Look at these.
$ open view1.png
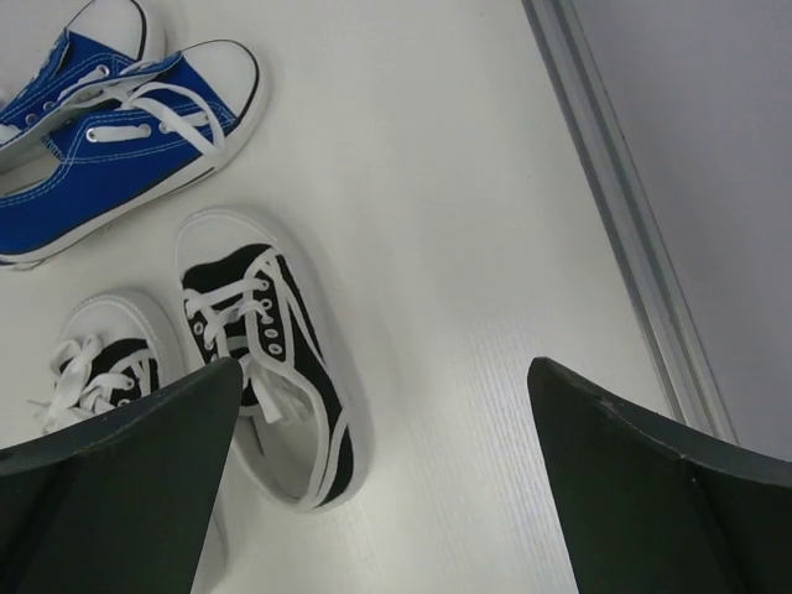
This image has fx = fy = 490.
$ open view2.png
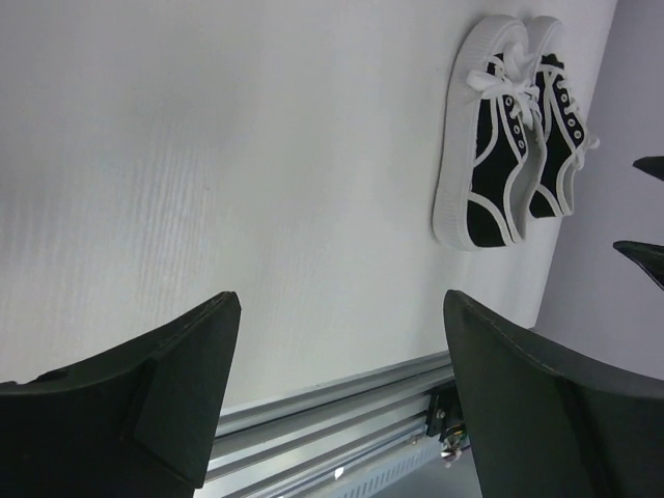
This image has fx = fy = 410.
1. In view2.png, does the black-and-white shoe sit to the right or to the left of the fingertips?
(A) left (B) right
B
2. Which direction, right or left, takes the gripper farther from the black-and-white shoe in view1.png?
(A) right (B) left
A
